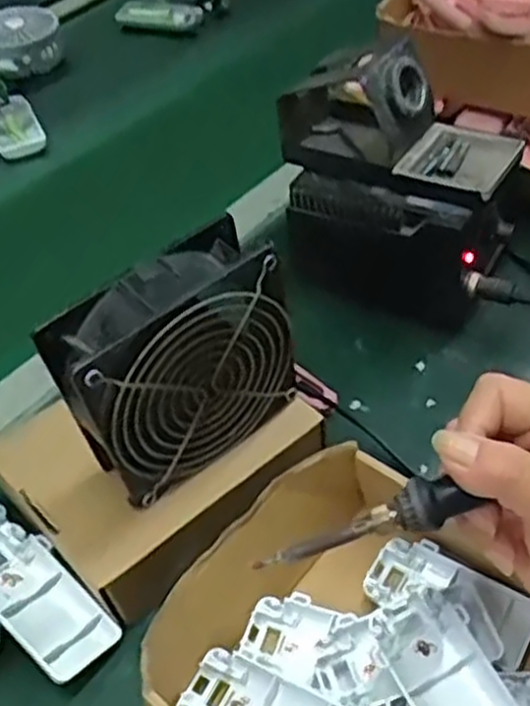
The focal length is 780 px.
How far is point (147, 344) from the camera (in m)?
0.40
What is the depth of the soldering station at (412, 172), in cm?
57.3
